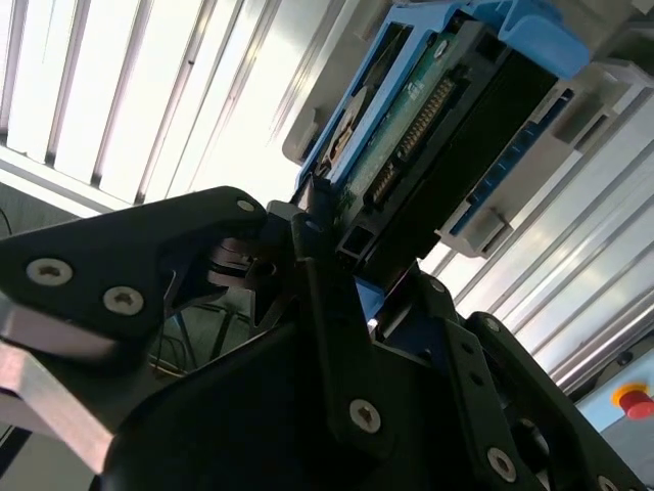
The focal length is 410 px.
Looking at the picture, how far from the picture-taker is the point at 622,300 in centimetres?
41.3

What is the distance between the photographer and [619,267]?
0.393m

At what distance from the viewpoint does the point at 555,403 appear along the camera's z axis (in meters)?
0.096

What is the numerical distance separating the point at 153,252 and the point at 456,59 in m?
0.082

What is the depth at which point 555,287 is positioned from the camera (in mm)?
407

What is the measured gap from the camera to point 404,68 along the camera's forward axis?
0.428ft

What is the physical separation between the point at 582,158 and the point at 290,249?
1.095 feet

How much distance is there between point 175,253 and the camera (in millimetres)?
88

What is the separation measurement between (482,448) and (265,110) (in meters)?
0.303

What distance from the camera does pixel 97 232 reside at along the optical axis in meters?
0.078

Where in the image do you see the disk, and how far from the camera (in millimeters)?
(429, 112), 104 millimeters

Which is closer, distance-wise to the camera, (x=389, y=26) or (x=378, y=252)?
(x=378, y=252)

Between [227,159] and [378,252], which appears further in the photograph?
[227,159]

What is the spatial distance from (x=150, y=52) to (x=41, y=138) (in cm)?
12.7

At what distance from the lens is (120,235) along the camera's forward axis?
0.261 ft

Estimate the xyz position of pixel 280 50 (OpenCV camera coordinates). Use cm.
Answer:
(-3.4, -14.5, 30.4)

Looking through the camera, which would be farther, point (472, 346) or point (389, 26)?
point (389, 26)

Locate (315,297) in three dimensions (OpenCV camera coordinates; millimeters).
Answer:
(-2, 11, 87)
